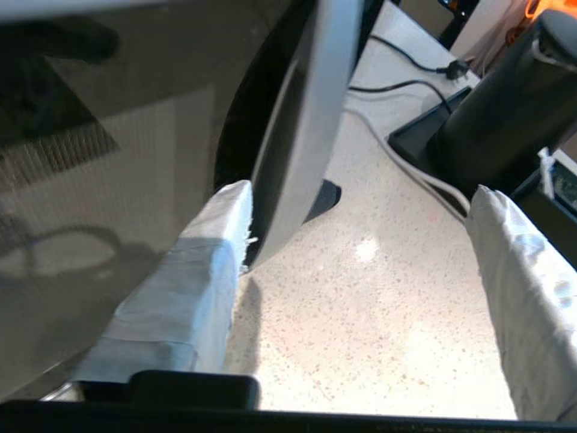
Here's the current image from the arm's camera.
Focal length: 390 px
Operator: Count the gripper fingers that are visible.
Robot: There are two gripper fingers visible.
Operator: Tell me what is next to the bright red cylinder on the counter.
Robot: The cylinder on the counter is black, not bright red, and there are cables next to it.
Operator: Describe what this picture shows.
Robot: Two gripper fingers wrapped in pale material reach over a speckled light countertop, with a glossy dark-fronted object on the left and a black cylinder and cables at the upper right.
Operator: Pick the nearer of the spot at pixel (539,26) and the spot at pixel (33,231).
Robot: The nearer one is the spot at pixel (33,231).
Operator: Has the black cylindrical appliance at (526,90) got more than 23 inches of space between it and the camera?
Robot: No
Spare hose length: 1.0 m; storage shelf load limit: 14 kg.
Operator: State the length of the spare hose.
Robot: 1.0 m
